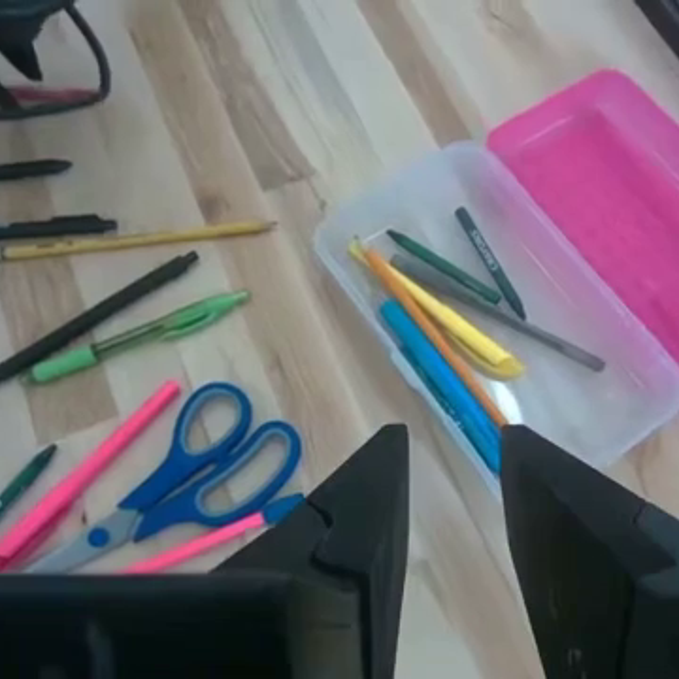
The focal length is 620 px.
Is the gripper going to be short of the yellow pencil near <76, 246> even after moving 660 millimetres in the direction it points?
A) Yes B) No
B)
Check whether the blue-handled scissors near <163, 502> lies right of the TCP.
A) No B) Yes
A)
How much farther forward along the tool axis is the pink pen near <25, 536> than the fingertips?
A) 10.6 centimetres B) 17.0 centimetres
B)
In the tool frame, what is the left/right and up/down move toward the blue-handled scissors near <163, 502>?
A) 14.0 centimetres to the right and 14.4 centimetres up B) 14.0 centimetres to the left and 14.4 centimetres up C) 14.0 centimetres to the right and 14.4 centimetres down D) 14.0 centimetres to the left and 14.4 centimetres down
D)
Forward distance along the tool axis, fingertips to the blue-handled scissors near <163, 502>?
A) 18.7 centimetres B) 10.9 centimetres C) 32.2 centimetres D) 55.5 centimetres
A)
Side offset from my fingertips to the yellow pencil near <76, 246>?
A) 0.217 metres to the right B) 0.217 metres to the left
B)
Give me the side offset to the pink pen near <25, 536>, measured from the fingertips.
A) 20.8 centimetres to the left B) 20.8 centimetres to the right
A)
